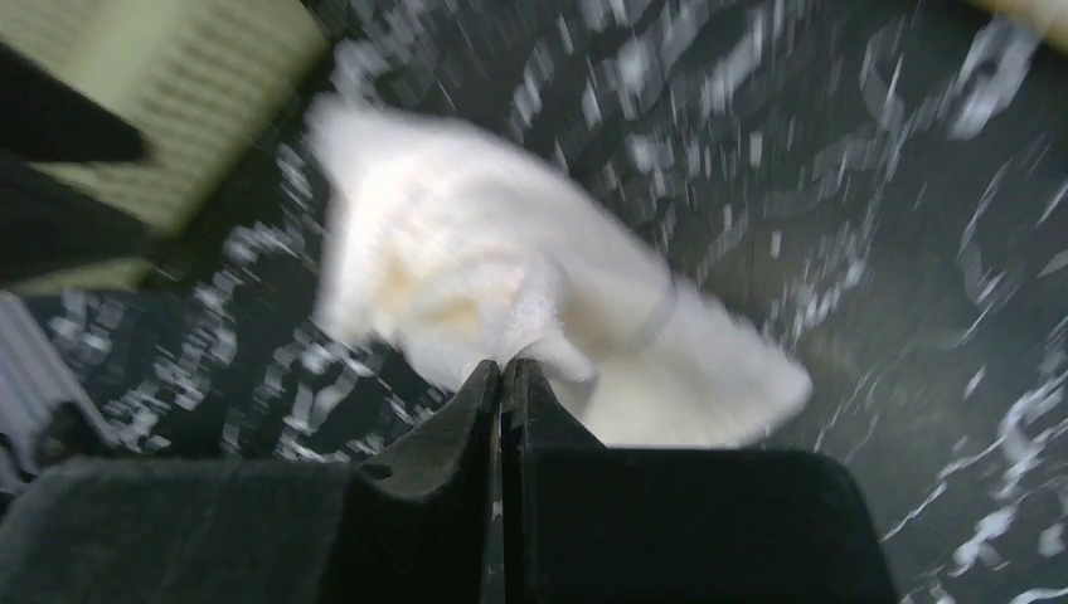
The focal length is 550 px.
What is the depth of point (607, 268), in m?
0.265
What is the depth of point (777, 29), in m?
0.268
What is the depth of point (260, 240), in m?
0.392
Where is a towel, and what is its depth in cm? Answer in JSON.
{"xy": [450, 227], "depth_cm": 27.2}
